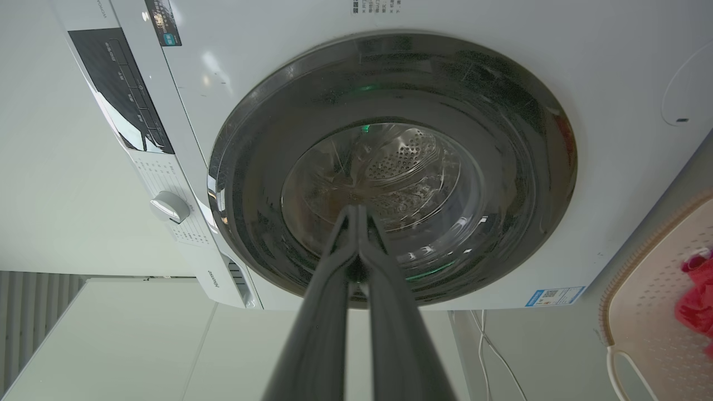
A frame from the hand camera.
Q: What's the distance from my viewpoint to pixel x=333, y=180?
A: 43.9 centimeters
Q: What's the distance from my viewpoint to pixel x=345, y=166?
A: 42.2 centimeters
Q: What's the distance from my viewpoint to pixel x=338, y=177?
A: 43.6 centimeters
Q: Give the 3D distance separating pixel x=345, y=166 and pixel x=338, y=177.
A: 2.4 centimeters
